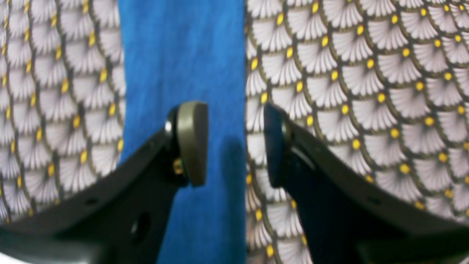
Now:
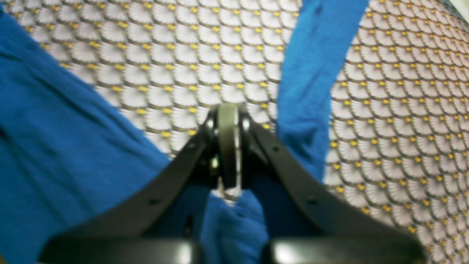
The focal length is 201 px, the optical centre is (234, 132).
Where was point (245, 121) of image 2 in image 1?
moved
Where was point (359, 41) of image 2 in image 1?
out of view
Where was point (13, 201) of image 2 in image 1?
out of view
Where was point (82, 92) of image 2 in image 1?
out of view
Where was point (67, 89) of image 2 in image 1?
out of view
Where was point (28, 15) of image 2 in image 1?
out of view
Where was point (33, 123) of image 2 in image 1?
out of view
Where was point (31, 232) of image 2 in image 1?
out of view
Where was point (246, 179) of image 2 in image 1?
on the gripper
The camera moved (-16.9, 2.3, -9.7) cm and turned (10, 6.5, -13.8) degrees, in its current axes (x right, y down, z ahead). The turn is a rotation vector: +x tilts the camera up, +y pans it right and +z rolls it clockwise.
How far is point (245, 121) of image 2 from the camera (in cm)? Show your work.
Match in image 1: it moved, so can't triangulate
Depth ≈ 10.1 cm
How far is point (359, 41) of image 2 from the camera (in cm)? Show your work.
Match in image 1: out of view, so can't triangulate
Depth ≈ 28.1 cm
